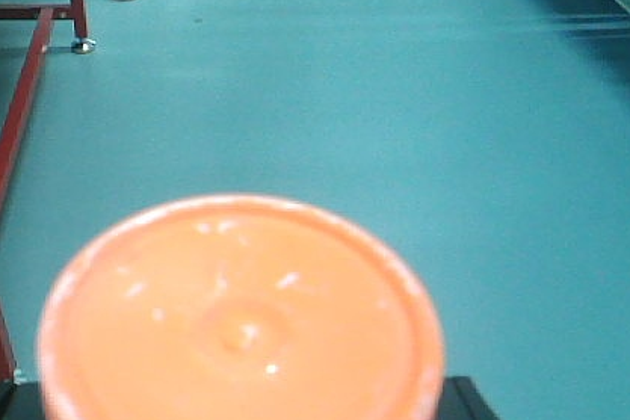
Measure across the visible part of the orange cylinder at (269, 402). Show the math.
Physical span ≈ 4.6 cm
Edge pixels: (43, 402), (437, 402)
Span in the image = 437 - 43 = 394 px
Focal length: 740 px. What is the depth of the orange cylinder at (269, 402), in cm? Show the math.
Distance = focal length · physical span / span in the image = 740 · 4.6 / 394 = 8.6 cm
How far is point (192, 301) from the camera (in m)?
0.099
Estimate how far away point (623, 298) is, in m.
1.617
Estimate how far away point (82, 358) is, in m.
0.093
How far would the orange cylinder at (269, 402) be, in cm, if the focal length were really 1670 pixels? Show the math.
Distance = focal length · physical span / span in the image = 1670 · 4.6 / 394 = 19.5 cm
